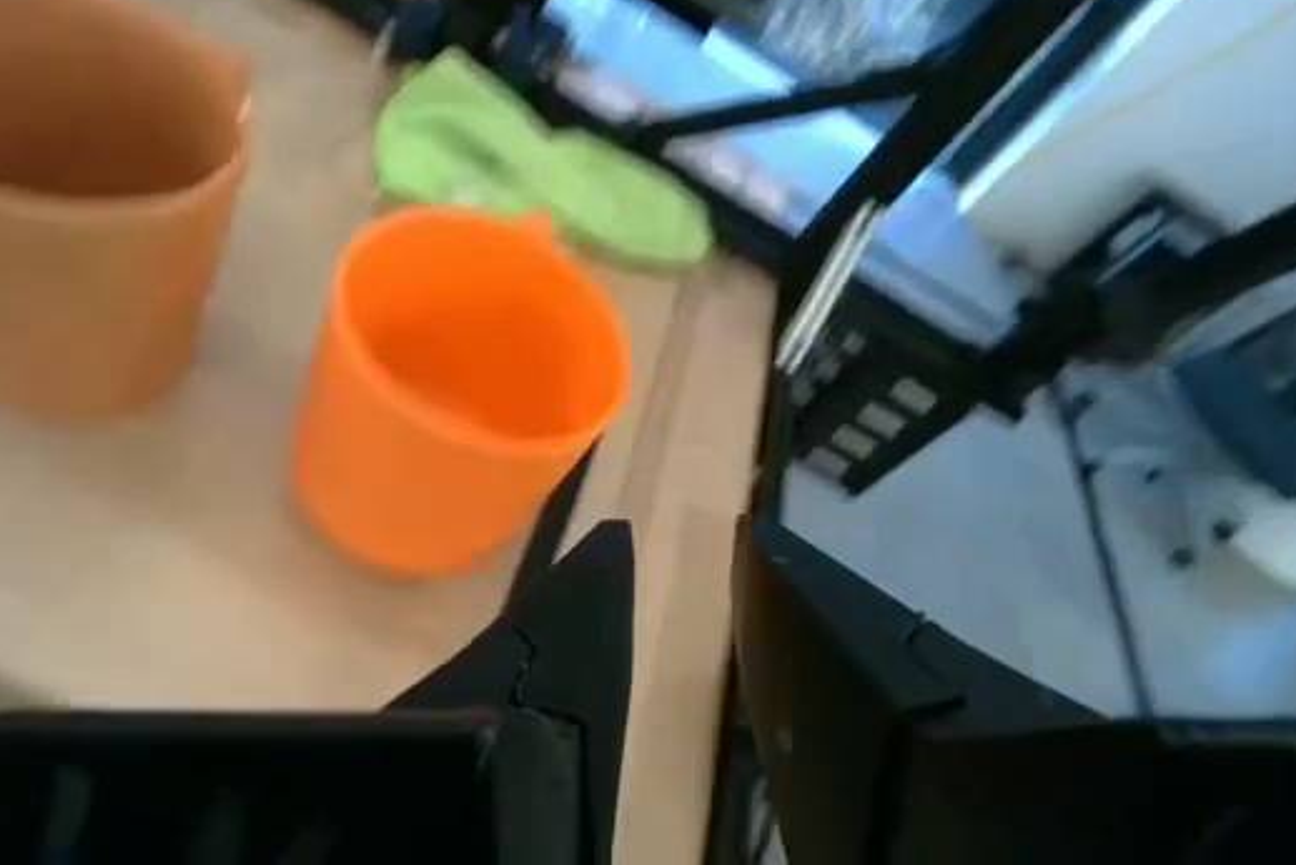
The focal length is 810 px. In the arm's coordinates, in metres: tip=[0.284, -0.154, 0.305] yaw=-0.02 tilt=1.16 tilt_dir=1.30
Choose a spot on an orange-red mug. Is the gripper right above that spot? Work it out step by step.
Orange-red mug: at (454, 389)
Spot straight below the gripper: (330, 856)
Gap right in the picture ≈ 0.001 m
Gap up in the picture ≈ 0.143 m
Picture right, in the arm's axes = (cos(yaw), sin(yaw)) = (cos(-0.02), sin(-0.02)) = (1.000, -0.020)
Picture up, in the arm's axes = (-sin(yaw), cos(yaw)) = (0.020, 1.000)
Move = gap right * picture right + gap up * picture up = 0.001 * (1.000, -0.020) + 0.143 * (0.020, 1.000) = (0.004, 0.143) m
Goal = tip + move = (0.284, -0.154) + (0.004, 0.143) = (0.288, -0.011) m
Distance to move = sqrt(0.004^2 + 0.143^2) = 0.143 m
Lined up (within 0.02 m)? 0.143 >= 0.02, so no
